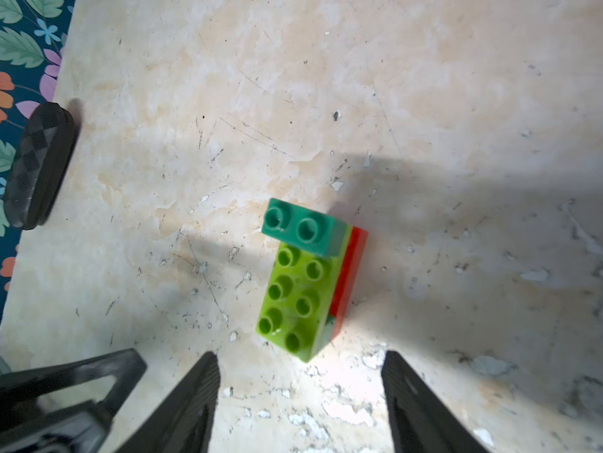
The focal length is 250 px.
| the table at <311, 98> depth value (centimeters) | 18.2 |
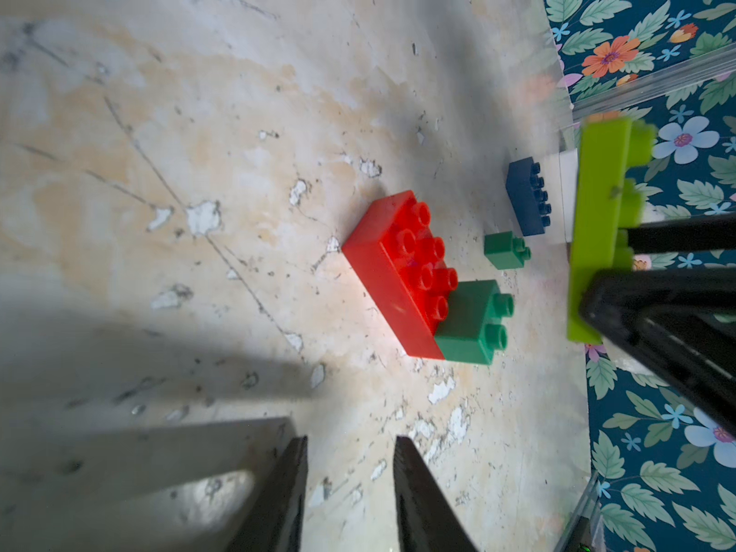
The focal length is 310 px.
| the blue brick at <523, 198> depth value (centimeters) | 28.7 |
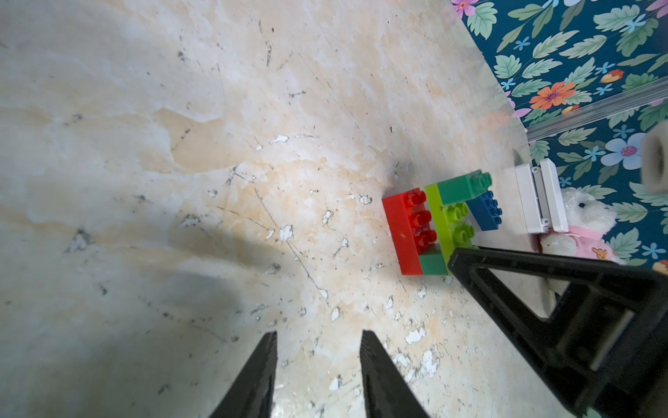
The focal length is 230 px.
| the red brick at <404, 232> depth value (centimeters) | 19.0 |
